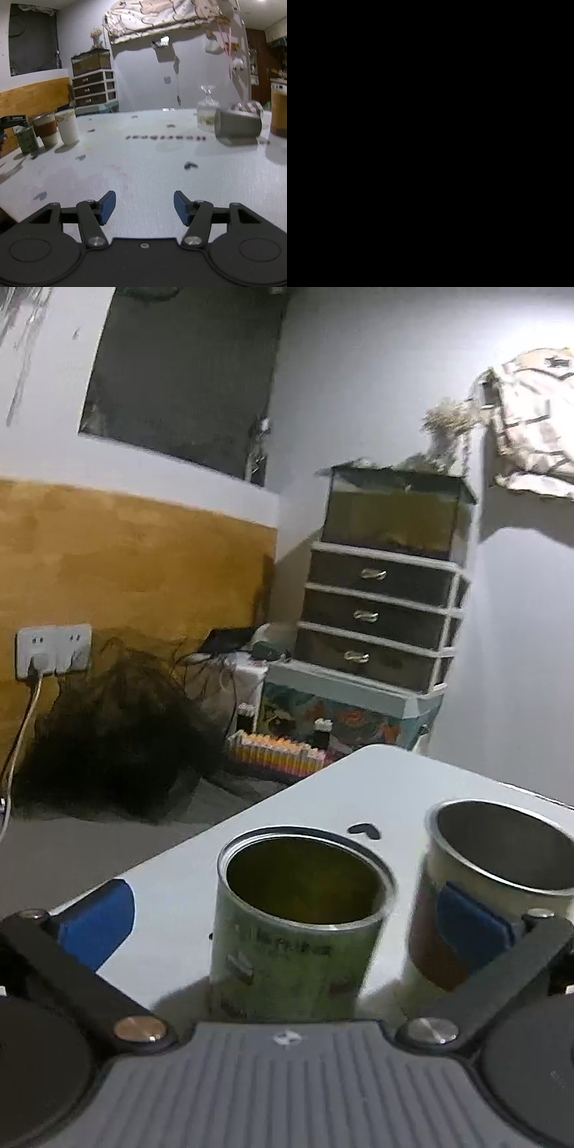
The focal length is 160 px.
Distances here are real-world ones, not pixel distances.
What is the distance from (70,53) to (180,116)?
1410mm

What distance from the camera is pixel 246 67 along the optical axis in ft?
3.066

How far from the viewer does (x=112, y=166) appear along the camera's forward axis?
0.304 metres

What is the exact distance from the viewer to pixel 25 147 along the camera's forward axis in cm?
44.4

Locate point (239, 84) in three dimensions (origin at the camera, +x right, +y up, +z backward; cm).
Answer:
(70.6, 44.8, -101.6)

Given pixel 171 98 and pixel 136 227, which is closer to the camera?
pixel 136 227

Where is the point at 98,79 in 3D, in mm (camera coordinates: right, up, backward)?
(-345, 495, -1170)

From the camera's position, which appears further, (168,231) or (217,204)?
(217,204)

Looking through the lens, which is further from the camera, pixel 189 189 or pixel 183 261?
pixel 189 189

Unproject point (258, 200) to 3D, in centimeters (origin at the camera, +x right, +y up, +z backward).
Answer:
(15.0, -7.1, -16.6)

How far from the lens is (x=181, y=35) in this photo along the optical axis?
3.334 feet

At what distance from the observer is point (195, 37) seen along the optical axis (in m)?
0.991

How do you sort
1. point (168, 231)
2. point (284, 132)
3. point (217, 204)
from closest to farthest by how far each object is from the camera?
point (168, 231)
point (217, 204)
point (284, 132)

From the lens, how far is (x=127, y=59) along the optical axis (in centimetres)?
123.4

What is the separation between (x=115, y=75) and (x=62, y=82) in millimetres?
560

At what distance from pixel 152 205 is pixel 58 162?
26.7 centimetres

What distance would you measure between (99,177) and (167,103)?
1109 millimetres

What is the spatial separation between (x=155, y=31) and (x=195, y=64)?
1.318 ft

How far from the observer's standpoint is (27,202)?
0.723ft

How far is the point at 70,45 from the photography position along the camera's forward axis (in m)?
1.319

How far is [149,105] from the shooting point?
1336mm

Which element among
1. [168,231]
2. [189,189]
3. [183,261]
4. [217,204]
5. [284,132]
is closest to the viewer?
[183,261]

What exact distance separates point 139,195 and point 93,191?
0.074 metres
